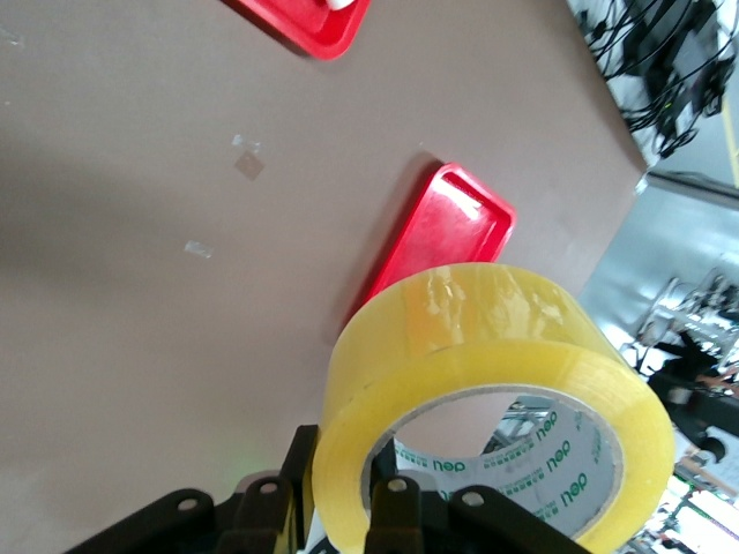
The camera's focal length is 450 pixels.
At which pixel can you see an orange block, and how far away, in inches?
I can't spot any orange block.
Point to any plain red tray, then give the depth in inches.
(443,236), 31 inches
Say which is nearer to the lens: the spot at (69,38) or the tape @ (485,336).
the tape @ (485,336)
